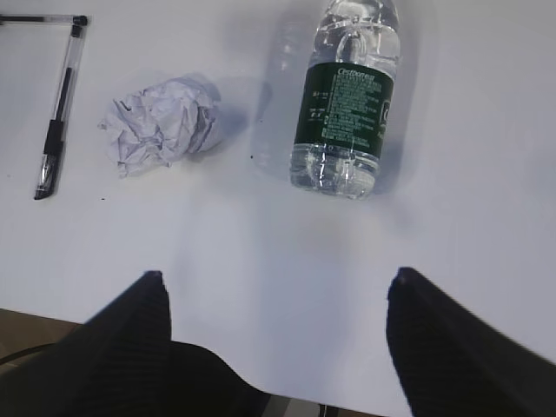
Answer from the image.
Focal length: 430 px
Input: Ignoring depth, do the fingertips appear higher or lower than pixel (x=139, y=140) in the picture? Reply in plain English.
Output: The fingertips are lower in the picture.
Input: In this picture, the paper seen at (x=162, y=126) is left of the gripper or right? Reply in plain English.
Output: Going by the photo, left.
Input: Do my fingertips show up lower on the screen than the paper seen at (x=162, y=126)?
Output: Yes.
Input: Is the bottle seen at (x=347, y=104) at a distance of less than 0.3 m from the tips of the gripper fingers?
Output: Yes
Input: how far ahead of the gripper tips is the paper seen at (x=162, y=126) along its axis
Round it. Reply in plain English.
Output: Approximately 0.18 m.
